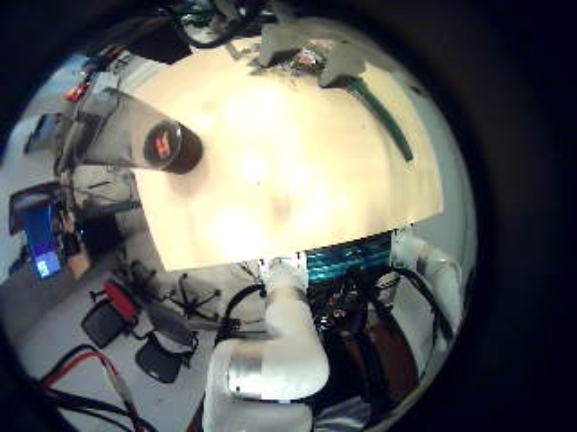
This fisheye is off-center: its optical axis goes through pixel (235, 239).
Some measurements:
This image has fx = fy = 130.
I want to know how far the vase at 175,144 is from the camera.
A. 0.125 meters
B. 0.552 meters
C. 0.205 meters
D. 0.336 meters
C

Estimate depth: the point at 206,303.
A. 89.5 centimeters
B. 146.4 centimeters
B

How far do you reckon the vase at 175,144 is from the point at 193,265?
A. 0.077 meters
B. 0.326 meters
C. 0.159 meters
B

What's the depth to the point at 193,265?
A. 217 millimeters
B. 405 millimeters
B

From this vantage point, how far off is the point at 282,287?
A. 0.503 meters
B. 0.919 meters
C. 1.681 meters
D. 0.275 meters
D

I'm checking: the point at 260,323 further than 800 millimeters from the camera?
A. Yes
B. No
A

